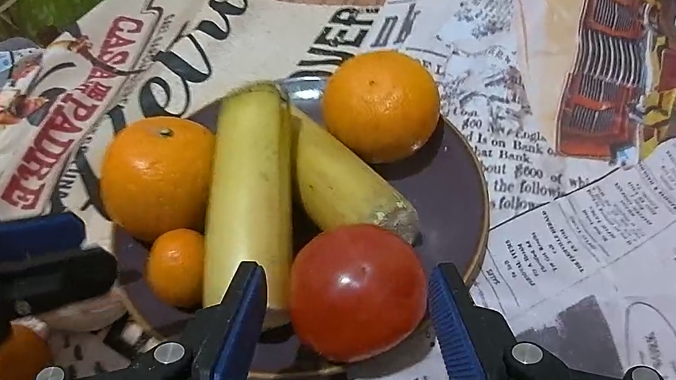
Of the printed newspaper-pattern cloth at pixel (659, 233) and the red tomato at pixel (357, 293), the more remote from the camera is the printed newspaper-pattern cloth.
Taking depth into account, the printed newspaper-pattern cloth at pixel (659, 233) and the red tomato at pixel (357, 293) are 6 inches apart.
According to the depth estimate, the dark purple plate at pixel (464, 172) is 8 inches from the camera.
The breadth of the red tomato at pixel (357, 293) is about 2 inches.
